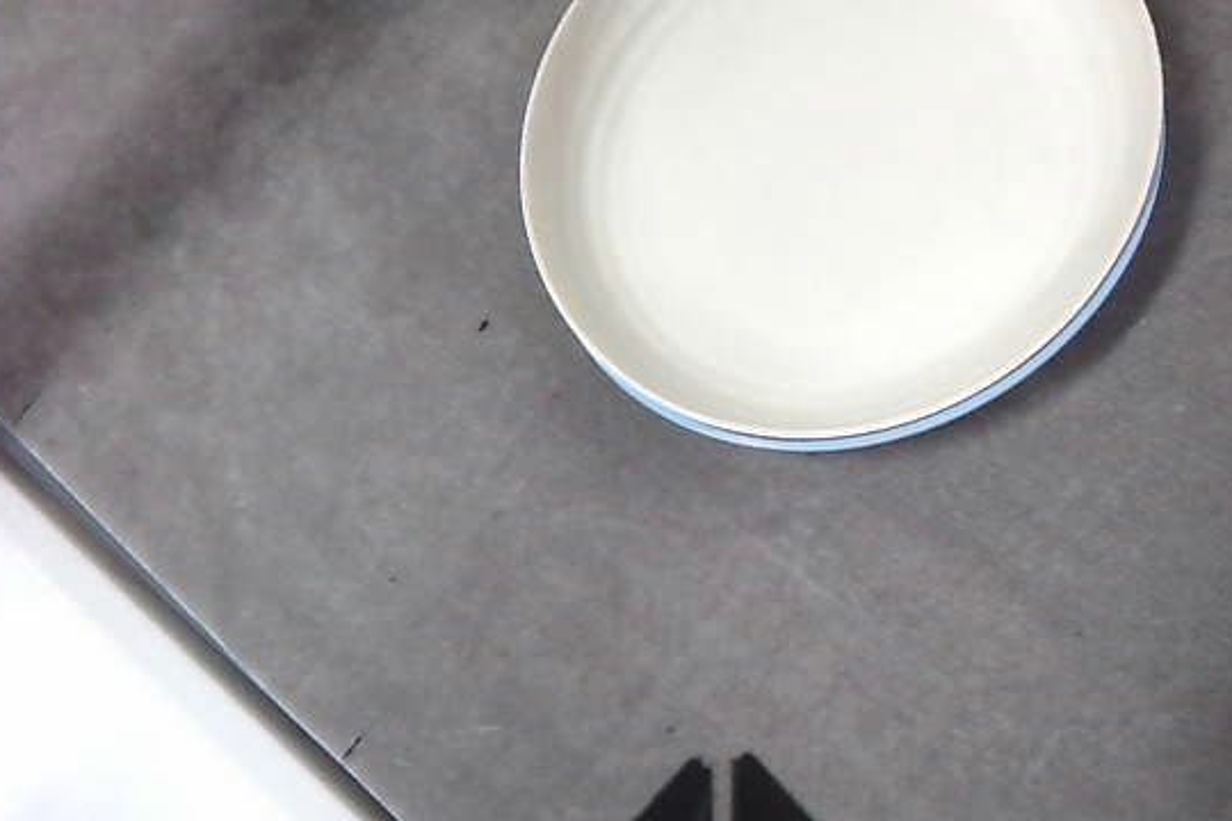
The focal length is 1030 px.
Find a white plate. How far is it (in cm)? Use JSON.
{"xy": [847, 206], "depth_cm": 34.8}
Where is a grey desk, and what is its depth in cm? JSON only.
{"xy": [1064, 687], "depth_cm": 29.8}
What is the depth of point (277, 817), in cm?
35.7
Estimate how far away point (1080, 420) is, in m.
0.315
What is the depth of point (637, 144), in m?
0.376
